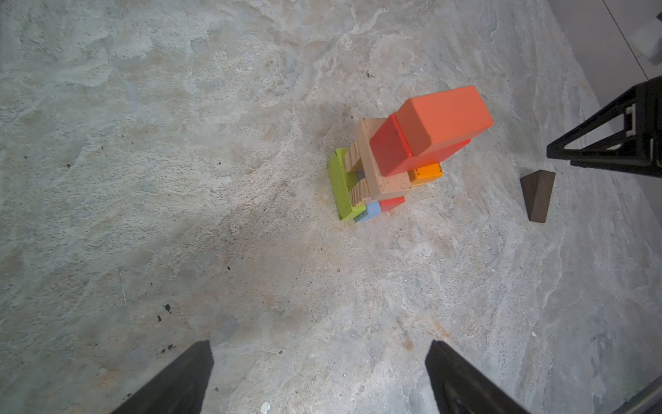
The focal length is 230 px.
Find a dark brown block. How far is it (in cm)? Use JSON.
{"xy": [539, 181], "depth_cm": 31.2}
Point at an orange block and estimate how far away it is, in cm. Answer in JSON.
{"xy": [442, 118], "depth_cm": 13.9}
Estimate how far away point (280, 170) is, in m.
0.231
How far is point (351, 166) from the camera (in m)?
0.206
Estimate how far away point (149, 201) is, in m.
0.192
